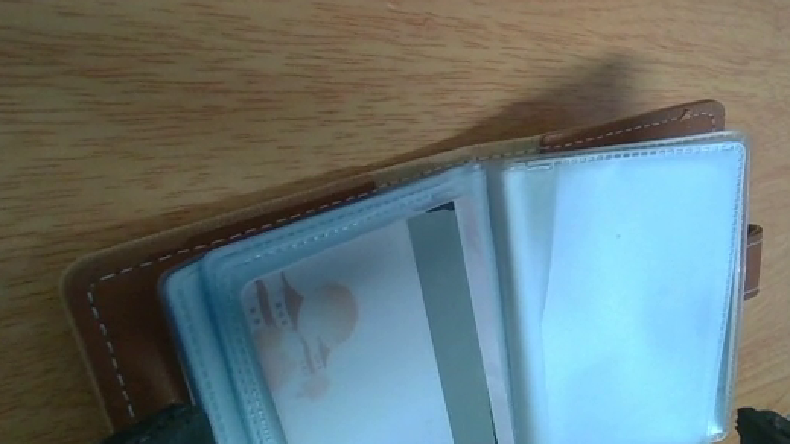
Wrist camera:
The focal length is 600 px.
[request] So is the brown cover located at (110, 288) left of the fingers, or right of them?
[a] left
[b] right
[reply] a
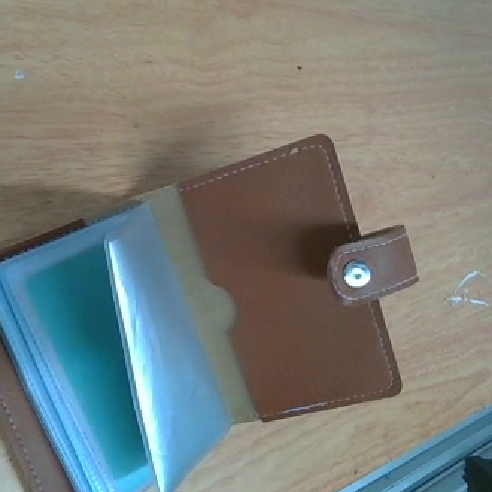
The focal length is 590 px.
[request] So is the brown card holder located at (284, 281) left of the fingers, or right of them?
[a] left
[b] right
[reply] b
